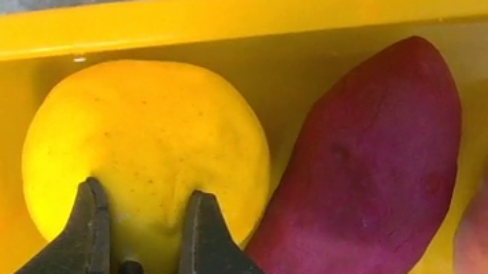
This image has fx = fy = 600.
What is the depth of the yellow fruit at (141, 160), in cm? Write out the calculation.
Physical span ~ 6.4 cm
Opposite edges: (37, 112), (260, 215)
Span in pixels = sqrt((260 - 37)**2 + (215 - 112)**2) = 246 px
Distance = focal length * physical span / span in pixels = 600 * 6.4 / 246 = 15.6 cm
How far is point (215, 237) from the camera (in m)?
0.11
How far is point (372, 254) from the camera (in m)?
0.17
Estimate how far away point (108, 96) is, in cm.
14.9
